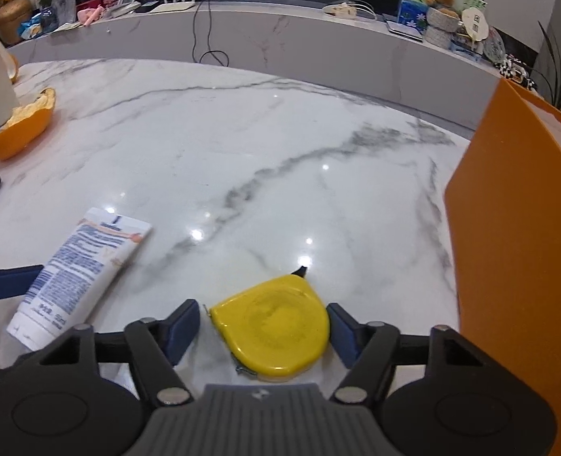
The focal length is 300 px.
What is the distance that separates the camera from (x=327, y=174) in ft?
0.76

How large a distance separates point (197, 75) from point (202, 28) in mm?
992

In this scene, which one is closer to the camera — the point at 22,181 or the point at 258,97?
the point at 22,181

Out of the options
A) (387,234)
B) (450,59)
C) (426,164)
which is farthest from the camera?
(450,59)

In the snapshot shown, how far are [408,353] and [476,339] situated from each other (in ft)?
0.30

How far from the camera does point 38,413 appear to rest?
0.04 meters

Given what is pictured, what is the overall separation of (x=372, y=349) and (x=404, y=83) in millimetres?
1268

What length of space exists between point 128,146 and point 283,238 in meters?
0.17

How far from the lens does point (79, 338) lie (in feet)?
0.22

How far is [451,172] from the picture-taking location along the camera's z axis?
9.97 inches

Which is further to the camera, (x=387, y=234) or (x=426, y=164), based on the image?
(x=426, y=164)

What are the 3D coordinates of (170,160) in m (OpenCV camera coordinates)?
(-0.089, -0.056, 0.232)

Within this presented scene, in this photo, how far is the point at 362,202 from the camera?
217 millimetres

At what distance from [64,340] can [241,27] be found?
129.0cm

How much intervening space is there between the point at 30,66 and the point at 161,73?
1.525 ft

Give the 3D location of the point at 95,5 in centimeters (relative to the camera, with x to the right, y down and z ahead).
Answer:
(-99.5, -125.7, 109.5)

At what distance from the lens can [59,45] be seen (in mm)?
1116

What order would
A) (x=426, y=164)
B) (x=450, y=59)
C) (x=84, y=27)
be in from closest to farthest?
(x=426, y=164), (x=450, y=59), (x=84, y=27)

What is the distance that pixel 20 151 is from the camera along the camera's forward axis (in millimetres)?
239

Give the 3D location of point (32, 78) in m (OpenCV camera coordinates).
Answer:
(-0.472, -0.296, 0.382)

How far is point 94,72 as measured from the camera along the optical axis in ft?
1.19

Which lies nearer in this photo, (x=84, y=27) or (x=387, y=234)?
(x=387, y=234)

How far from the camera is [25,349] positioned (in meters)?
0.12
